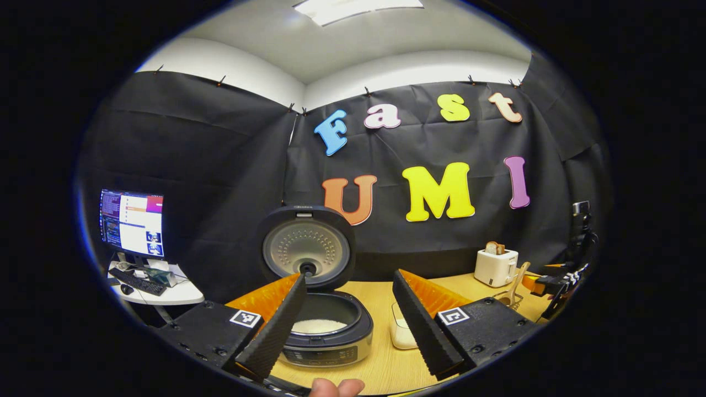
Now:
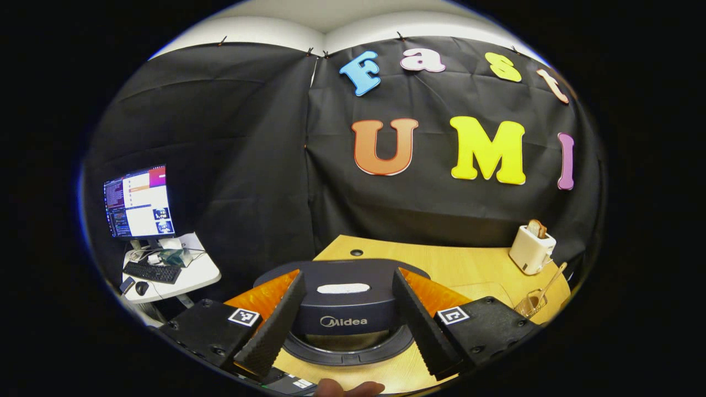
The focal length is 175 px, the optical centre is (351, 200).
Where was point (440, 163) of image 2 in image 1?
[396, 211]
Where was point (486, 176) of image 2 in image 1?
[437, 215]
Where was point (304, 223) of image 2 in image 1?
hidden
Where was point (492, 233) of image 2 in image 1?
[451, 263]
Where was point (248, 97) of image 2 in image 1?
[237, 150]
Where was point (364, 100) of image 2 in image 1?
[333, 159]
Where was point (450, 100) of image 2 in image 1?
[402, 153]
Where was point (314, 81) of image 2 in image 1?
[292, 139]
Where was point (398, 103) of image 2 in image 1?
[360, 161]
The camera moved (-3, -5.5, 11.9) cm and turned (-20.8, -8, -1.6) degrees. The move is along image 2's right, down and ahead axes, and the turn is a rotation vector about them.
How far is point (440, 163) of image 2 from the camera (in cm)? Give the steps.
Same point in image 1: (396, 211)
Lens distortion: too large to triangulate
Estimated depth: about 61.2 cm
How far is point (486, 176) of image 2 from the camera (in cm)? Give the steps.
Same point in image 1: (437, 215)
Lens distortion: too large to triangulate
Estimated depth: about 51.7 cm
